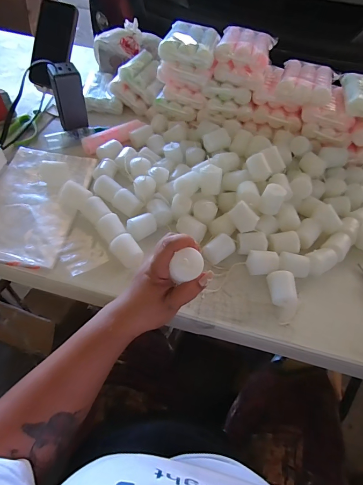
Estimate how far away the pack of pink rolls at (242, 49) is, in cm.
61.3
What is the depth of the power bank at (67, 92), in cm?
59.8
